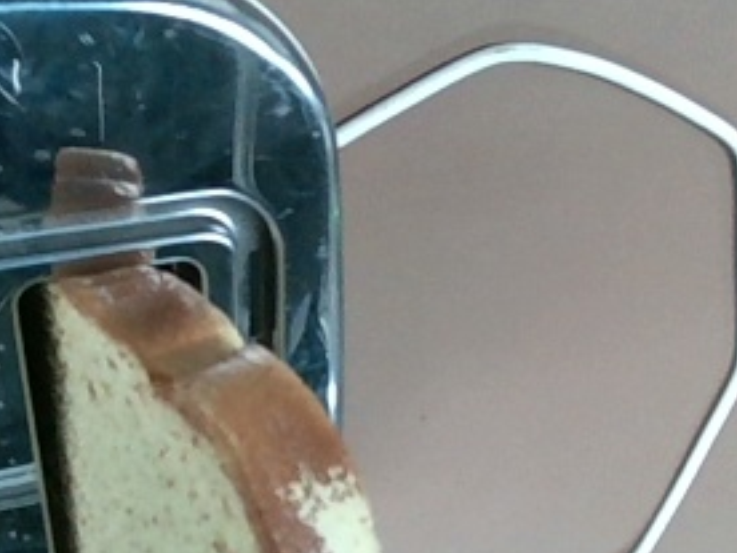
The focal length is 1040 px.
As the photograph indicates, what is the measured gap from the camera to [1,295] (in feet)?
0.626

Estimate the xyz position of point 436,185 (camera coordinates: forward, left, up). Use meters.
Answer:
(0.442, -0.029, 0.038)

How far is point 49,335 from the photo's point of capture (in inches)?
7.80

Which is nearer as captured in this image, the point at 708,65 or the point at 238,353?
the point at 238,353

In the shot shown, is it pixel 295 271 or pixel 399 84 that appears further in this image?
pixel 399 84

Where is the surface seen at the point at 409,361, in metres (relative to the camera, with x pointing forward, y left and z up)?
(0.482, -0.019, -0.040)

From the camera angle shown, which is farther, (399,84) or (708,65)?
(708,65)

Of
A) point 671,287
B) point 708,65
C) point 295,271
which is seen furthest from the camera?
point 671,287

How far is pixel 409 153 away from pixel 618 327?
167 millimetres

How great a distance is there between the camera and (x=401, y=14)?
0.401 meters

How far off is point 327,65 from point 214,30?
0.216 metres

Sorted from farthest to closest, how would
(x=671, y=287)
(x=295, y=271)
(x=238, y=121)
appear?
(x=671, y=287) → (x=295, y=271) → (x=238, y=121)

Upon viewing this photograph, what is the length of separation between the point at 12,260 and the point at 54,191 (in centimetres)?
1.5

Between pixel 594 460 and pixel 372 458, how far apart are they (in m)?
0.142

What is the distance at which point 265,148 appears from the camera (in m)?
0.201

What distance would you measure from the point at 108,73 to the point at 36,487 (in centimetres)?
8.9

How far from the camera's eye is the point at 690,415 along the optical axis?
0.587 metres

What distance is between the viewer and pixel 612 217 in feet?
1.616

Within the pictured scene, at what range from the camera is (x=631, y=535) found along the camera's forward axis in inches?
24.39

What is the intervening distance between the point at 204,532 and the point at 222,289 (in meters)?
0.065

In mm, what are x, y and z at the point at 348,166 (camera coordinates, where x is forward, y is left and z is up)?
(422, 8, 44)

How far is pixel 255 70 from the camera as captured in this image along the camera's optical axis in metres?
0.193

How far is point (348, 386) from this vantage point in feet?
1.571
